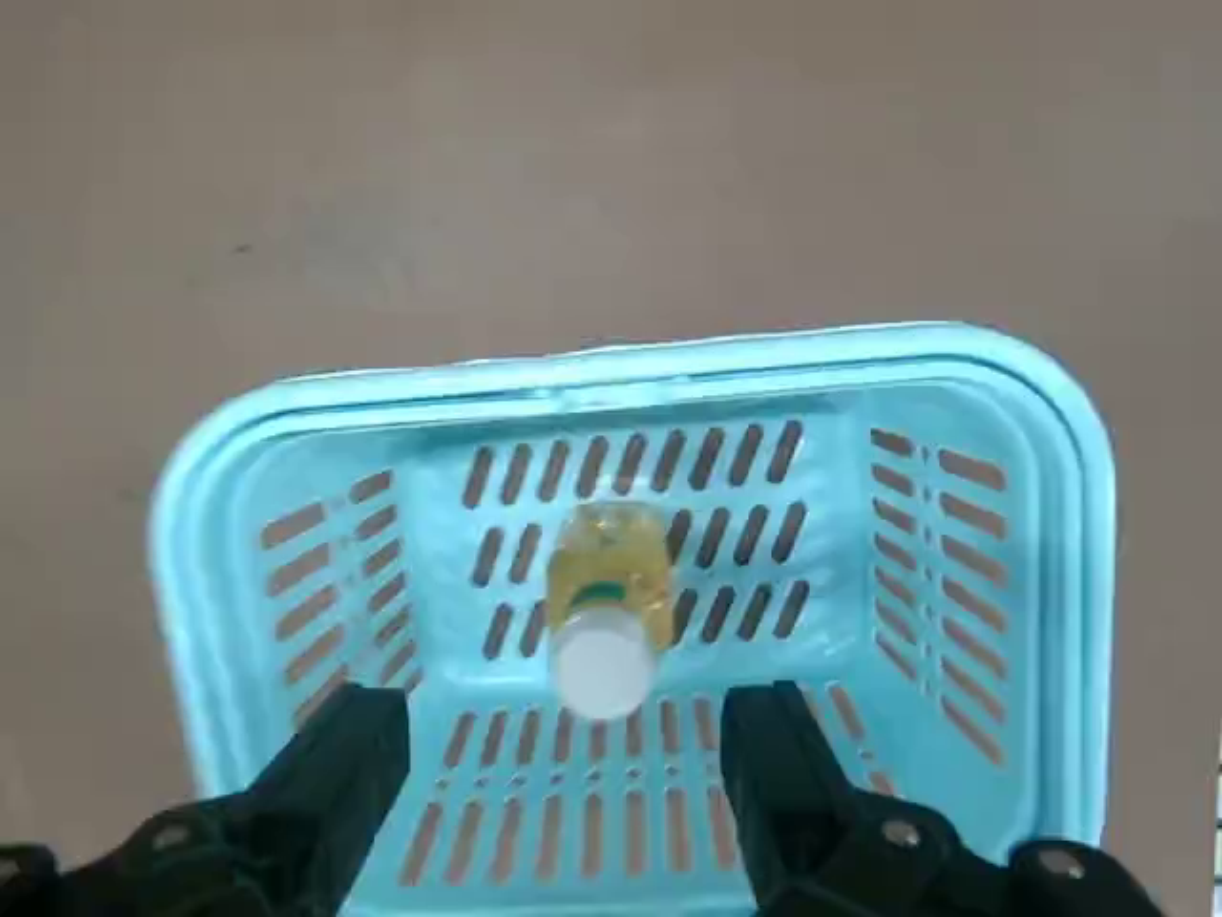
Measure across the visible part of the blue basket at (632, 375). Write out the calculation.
Physical size ≈ 32.4 cm
Edge pixels: (175, 677), (1114, 592)
Apparent size = √((1114 − 175)² + (677 − 592)²) = 943 px
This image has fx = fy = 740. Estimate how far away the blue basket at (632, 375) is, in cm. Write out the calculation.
Distance = focal length × physical size ÷ apparent size = 740 × 32.4 ÷ 943 = 25.4 cm
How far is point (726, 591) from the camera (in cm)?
43.5
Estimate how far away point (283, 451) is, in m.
0.259
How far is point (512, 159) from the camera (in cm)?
39.4
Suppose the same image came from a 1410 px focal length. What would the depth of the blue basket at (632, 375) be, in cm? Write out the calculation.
Distance = focal length × physical size ÷ apparent size = 1410 × 32.4 ÷ 943 = 48.4 cm
